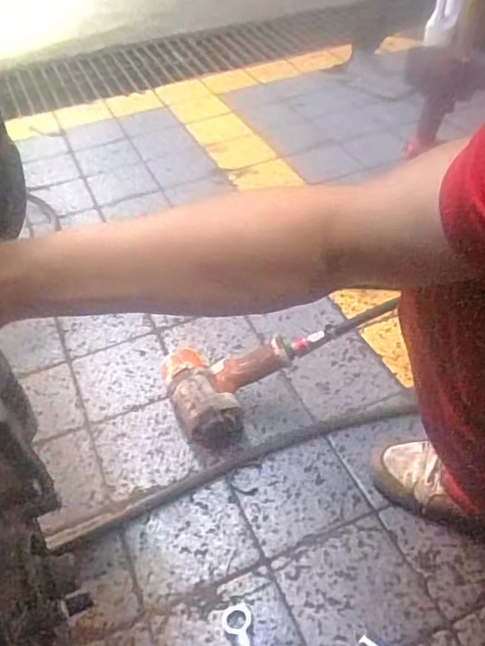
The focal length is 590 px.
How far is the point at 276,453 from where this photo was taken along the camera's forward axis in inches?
32.83

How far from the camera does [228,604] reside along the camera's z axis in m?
0.687

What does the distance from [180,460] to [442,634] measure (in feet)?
1.311

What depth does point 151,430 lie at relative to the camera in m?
0.888

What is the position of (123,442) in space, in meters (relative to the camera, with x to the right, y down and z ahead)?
(-0.176, 0.178, 0.878)

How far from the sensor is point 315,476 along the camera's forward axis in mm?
805

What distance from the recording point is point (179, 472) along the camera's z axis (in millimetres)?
828

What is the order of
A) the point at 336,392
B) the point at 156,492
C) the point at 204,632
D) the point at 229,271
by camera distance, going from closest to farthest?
the point at 229,271
the point at 204,632
the point at 156,492
the point at 336,392

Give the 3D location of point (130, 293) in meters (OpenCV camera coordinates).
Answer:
(-0.077, -0.020, 0.410)

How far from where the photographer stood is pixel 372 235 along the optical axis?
43.3 cm

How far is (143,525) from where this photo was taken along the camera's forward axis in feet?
2.533

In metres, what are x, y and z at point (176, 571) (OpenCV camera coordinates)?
(-0.082, 0.307, 0.723)

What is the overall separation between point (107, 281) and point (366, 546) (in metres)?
0.510

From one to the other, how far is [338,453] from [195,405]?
0.704 feet

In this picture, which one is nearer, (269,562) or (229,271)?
(229,271)

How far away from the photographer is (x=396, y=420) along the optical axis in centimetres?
85.9

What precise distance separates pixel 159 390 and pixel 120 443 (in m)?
0.106

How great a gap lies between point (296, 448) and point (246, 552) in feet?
0.546

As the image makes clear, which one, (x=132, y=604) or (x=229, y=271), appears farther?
(x=132, y=604)

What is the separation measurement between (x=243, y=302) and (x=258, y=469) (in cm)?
43.1

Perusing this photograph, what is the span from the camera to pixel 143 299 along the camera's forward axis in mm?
417

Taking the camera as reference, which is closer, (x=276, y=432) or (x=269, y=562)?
(x=269, y=562)

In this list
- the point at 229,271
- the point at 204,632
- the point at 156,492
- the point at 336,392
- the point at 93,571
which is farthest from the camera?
the point at 336,392
